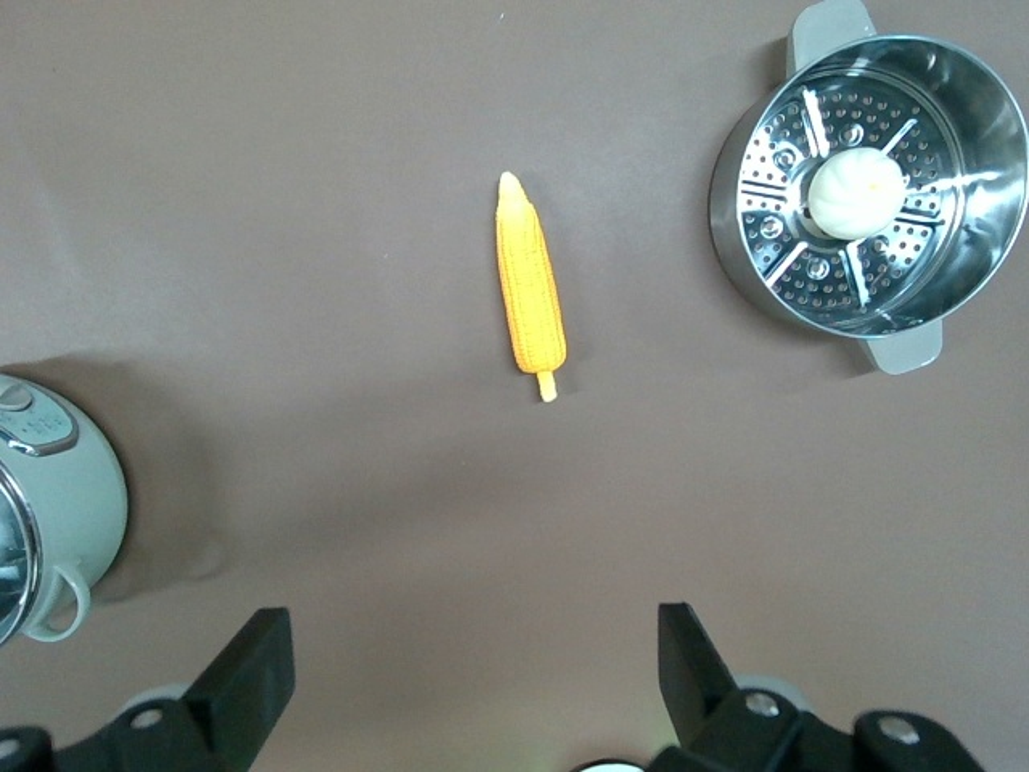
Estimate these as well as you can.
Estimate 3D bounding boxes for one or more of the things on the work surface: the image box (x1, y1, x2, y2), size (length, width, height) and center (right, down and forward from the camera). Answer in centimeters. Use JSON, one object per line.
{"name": "yellow corn cob", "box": [495, 172, 566, 402], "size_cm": [20.2, 4.8, 4.3], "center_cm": [1.3, -9.0, 57.2]}

